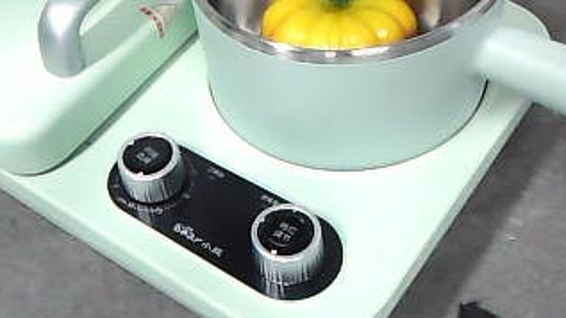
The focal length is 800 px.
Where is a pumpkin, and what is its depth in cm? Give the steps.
Pixel: (340, 11)
Opposite edges: (262, 21), (411, 9)
Size in pixels = √((411 − 262)² + (21 − 9)²) = 149 px
Real size ≈ 7.7 cm
Distance = focal length × real size / size in pixels = 800 × 7.7 / 149 = 41.3 cm
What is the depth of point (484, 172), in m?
0.422
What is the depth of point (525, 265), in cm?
42.5
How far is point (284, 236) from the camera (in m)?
0.373
